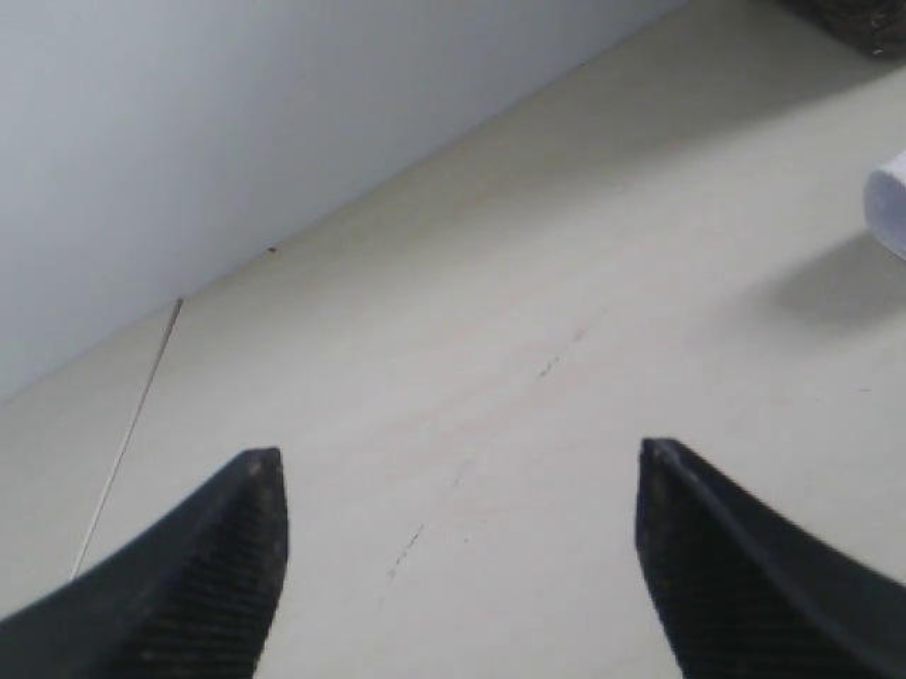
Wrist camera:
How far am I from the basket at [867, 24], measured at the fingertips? around 434 mm
